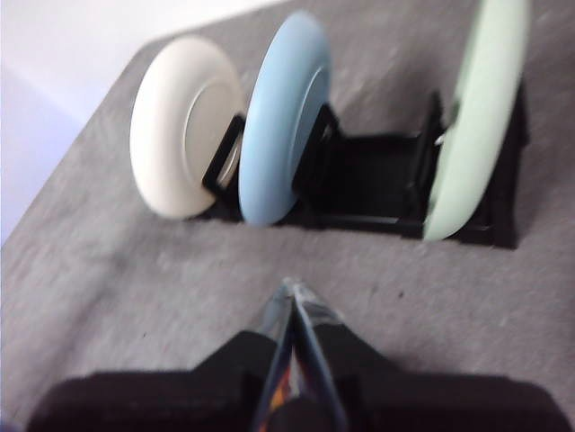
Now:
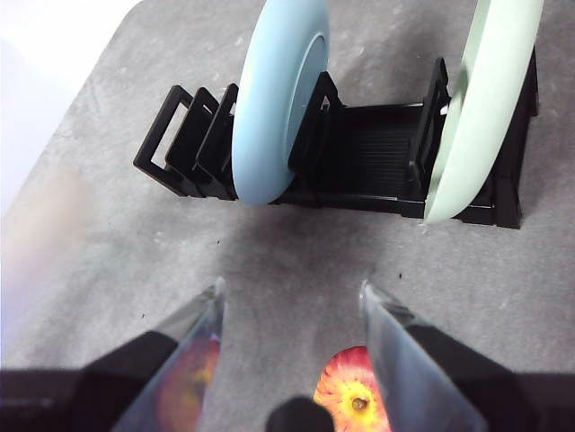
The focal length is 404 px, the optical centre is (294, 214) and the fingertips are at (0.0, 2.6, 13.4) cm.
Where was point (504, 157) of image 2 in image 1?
[497, 180]
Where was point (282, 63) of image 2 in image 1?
[288, 93]
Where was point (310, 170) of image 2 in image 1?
[313, 194]
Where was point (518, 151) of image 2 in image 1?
[511, 177]
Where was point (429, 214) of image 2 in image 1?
[427, 233]
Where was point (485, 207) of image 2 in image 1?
[482, 229]
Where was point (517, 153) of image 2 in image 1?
[510, 178]
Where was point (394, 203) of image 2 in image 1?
[394, 225]
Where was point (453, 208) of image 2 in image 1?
[449, 227]
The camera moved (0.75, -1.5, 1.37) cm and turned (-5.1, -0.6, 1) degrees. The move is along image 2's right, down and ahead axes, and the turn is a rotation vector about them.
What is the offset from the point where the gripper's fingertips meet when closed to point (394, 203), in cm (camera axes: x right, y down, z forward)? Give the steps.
Same point in image 1: (394, 225)
Lens distortion: small
Corrected for the turn = (394, 225) rotated by (5.1, 0.6, -1) degrees = (399, 187)
Shift in y = 187 - 203 = -16 px
Pixels from centre = 187 - 214 = -27 px
Depth = (focal length * move down - pixels from centre * move ahead) / shift = (404 * (-1.5) - (-27) * 1.37) / (-16) = (-606 - (-36.99)) / (-16) = -569.01 / (-16) = 35.6 cm
Right of the camera = (x - centre x) * depth / focal length = (394 - 294) * 35.6 / 404 = 8.8 cm
Down from the camera = (y - centre y) * depth / focal length = (203 - 214) * 35.6 / 404 = -1.0 cm
From the fingertips = (right, down, depth) - fingertips = (8.8, -1.0, 35.6) - (0.0, 2.6, 13.4) = (8.8, -3.6, 22.2) cm
Between the fingers? no
